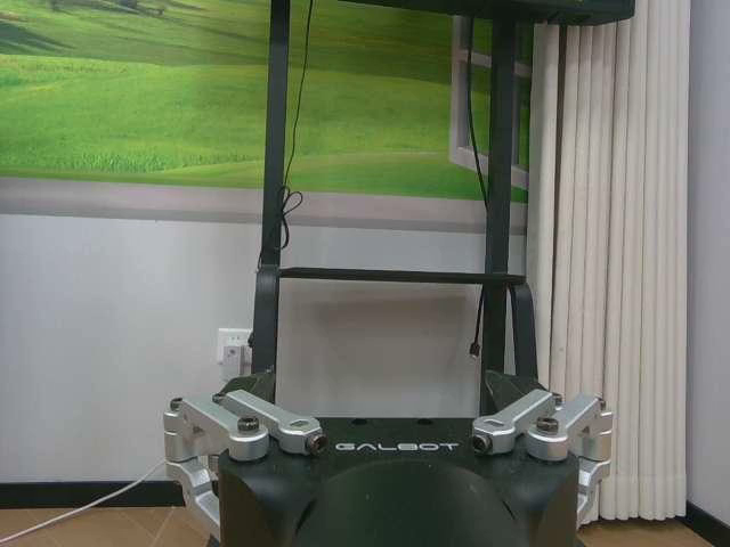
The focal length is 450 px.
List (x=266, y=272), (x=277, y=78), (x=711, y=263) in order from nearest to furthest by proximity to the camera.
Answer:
1. (x=266, y=272)
2. (x=277, y=78)
3. (x=711, y=263)

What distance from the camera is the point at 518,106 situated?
112.9 cm

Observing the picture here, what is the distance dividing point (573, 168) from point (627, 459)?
0.688 meters

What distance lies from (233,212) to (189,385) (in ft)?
1.406

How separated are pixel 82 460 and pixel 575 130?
1.382 meters

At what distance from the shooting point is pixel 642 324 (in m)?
1.029

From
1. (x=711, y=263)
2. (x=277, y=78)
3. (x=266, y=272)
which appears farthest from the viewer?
(x=711, y=263)

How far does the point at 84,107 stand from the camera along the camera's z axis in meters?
1.027

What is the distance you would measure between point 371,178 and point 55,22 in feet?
2.654

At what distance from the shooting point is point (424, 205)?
111.7 centimetres

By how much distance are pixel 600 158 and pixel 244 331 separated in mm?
925

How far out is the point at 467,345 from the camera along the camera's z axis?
1.138 m

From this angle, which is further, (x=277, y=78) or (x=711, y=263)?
(x=711, y=263)

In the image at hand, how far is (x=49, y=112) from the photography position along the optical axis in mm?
1019

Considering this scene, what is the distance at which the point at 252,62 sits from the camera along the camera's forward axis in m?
1.066

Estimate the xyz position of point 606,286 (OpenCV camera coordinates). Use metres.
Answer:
(0.572, 0.019, 1.030)

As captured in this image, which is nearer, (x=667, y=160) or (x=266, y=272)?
(x=266, y=272)

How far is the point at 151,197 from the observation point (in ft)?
3.436

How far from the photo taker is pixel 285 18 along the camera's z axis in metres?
0.933

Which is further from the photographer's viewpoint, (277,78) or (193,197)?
(193,197)

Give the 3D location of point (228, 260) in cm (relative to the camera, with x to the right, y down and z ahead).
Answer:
(-31.5, -4.3, 107.0)

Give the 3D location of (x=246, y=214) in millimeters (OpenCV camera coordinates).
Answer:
(-272, -153, 1072)

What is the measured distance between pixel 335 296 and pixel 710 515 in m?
0.990
